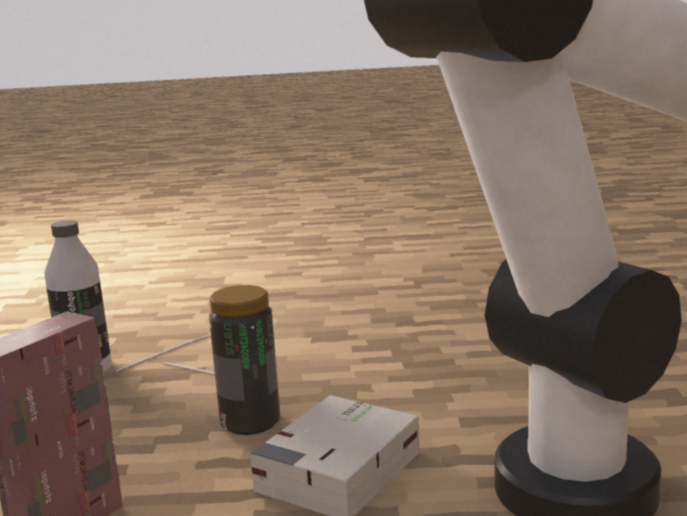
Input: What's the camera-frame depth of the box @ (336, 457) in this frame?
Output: 0.732 metres, roughly.
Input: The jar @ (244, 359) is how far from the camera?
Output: The camera is 0.830 metres from the jar @ (244, 359).
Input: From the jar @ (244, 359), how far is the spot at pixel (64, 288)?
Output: They're about 0.278 metres apart.
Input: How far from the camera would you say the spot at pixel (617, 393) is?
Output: 0.643 metres or so.
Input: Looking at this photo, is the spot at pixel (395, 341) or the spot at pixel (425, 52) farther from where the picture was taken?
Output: The more distant is the spot at pixel (395, 341).
